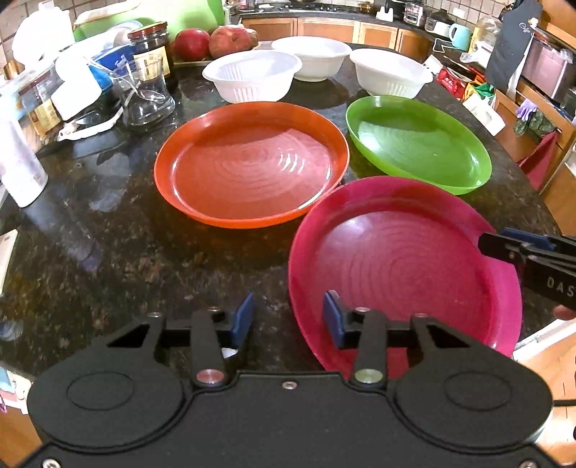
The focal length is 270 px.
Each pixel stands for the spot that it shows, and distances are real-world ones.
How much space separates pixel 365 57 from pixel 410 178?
0.838ft

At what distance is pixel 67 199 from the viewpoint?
0.229 m

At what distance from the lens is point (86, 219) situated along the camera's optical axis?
213mm

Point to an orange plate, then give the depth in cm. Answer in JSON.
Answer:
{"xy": [251, 166], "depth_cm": 24.8}

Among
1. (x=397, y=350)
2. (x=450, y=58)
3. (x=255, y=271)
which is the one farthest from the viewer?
(x=450, y=58)

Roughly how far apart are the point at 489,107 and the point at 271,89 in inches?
61.60

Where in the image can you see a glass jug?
(143, 97)

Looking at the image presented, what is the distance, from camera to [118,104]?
30.3 centimetres

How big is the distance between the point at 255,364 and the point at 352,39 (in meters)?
2.718

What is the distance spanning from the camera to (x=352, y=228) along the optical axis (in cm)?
20.7

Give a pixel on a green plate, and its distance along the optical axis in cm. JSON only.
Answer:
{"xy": [418, 140], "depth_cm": 28.6}

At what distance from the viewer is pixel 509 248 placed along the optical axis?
14.8 centimetres

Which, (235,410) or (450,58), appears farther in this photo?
(450,58)

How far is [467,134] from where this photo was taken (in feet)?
0.935

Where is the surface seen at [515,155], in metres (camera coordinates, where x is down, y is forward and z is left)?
(-0.453, 1.082, -1.288)

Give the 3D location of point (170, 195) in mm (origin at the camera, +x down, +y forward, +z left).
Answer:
(-33, 211, 102)

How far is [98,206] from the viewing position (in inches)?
8.75

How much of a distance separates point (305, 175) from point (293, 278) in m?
0.111

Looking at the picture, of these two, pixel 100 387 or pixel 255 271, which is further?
pixel 255 271

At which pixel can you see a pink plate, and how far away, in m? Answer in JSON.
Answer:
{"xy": [400, 266], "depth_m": 0.188}

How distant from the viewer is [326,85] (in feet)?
1.214
